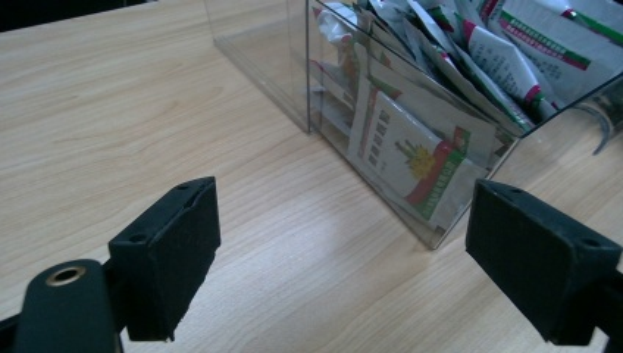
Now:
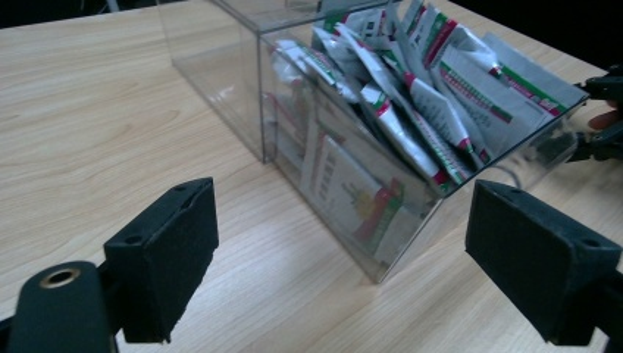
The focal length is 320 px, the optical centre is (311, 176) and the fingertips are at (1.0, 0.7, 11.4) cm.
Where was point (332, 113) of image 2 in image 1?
[387, 65]
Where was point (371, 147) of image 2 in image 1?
[431, 95]
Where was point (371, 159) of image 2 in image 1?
[430, 110]
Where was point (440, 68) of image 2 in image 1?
[500, 19]
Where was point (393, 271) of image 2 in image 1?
[450, 236]
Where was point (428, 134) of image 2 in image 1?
[490, 86]
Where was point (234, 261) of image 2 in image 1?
[283, 226]
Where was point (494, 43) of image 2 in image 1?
out of view
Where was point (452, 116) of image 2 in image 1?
[519, 63]
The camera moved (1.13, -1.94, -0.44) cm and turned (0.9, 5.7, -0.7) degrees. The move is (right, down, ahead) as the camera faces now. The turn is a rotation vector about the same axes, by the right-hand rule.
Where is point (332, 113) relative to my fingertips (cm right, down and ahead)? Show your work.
Same point in image 1: (387, 65)
Lens distortion: small
With the camera's turn undone = (387, 65) rotated by (-0.9, -5.7, 0.7) degrees = (355, 73)
Parallax in y = 73 − 113 = -40 px
Pixels from centre = 73 − 176 = -103 px
Depth = (focal length × move down − pixels from centre × move ahead) / parallax = (320 × (-1.94) − (-103) × (-0.44)) / (-40) = (-620.8 − 45.32) / (-40) = -666.12 / (-40) = 16.7 cm
Right of the camera = (x − centre x) × depth / focal length = (332 − 311) × 16.7 / 320 = 1.1 cm
Down from the camera = (y − centre y) × depth / focal length = (113 − 176) × 16.7 / 320 = -3.3 cm
Offset = (right, down, depth) − fingertips = (1.1, -3.3, 16.7) − (1.0, 0.7, 11.4) = (0.1, -4.0, 5.3) cm
Would the fingertips close on that exact spot? no
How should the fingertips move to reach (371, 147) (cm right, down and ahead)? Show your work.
Same point in image 1: (431, 95)
Lens distortion: small
With the camera's turn undone = (431, 95) rotated by (-0.9, -5.7, 0.7) degrees = (396, 104)
Parallax in y = 104 − 147 = -43 px
Pixels from centre = 104 − 176 = -72 px
Depth = (focal length × move down − pixels from centre × move ahead) / parallax = (320 × (-1.94) − (-72) × (-0.44)) / (-43) = (-620.8 − 31.68) / (-43) = -652.48 / (-43) = 15.2 cm
Right of the camera = (x − centre x) × depth / focal length = (371 − 311) × 15.2 / 320 = 2.9 cm
Down from the camera = (y − centre y) × depth / focal length = (147 − 176) × 15.2 / 320 = -1.4 cm
Offset = (right, down, depth) − fingertips = (2.9, -1.4, 15.2) − (1.0, 0.7, 11.4) = (1.9, -2.1, 3.8) cm
Would the fingertips close on that exact spot? no
